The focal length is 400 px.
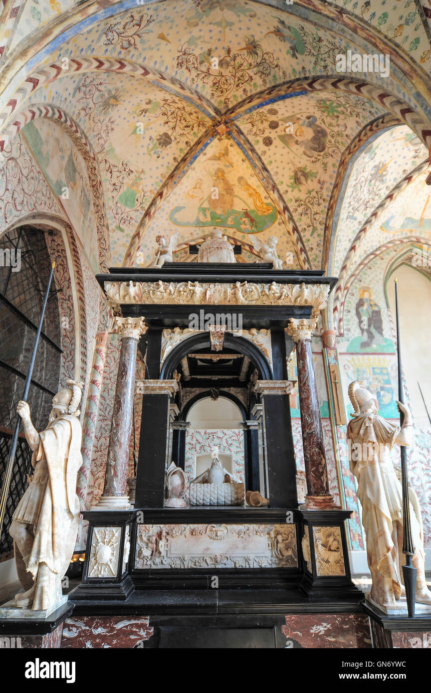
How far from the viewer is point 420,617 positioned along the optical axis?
3.36m

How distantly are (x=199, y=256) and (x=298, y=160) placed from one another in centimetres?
386

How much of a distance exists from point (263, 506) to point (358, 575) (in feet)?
13.4

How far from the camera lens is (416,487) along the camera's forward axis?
9.39m

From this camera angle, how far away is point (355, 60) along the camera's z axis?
5762 mm

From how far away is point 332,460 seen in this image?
927cm

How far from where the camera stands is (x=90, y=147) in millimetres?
8430

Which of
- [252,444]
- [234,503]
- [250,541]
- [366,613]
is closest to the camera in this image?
[366,613]

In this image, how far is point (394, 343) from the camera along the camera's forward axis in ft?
35.0

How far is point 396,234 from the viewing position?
11.0 meters

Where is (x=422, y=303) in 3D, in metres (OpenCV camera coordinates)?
(5.85, -1.20, 11.27)

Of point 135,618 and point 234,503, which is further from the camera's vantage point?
point 234,503

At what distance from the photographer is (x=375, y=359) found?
34.2ft

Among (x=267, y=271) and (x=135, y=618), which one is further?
(x=267, y=271)

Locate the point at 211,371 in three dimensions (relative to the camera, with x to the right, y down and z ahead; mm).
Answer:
(-88, 522, 8273)

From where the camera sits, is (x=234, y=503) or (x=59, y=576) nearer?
(x=59, y=576)

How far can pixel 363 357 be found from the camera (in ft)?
34.3

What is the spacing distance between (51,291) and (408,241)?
9.45 meters

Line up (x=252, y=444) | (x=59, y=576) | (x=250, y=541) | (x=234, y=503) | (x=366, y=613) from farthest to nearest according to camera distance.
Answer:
(x=252, y=444), (x=234, y=503), (x=250, y=541), (x=366, y=613), (x=59, y=576)

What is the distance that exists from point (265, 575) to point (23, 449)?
5129mm

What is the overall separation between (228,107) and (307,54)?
85.5 inches

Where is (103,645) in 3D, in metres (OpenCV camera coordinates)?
(-1.04, 2.78, 3.70)

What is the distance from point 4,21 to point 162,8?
3163mm
